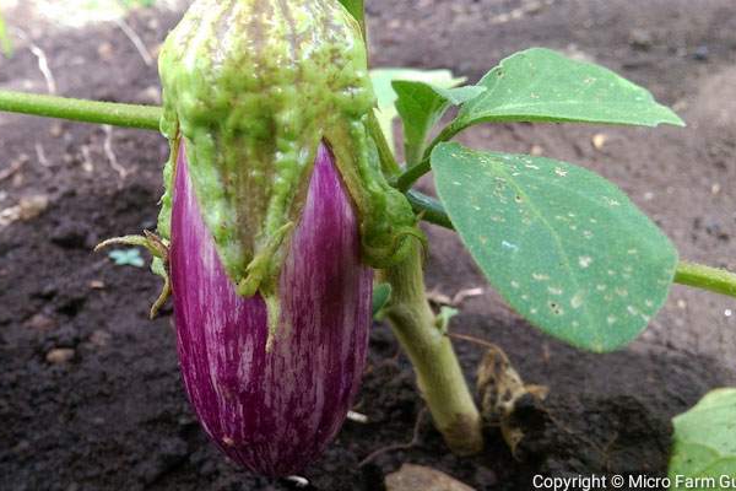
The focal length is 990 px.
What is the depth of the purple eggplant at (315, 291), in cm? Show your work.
Edge pixels: (321, 146), (330, 442)
Actual size ≈ 6.6 cm
Size in the image = sqrt((330 - 321)^2 + (442 - 146)^2) = 296 px
Depth = focal length * actual size / size in the image = 990 * 6.6 / 296 = 22.1 cm
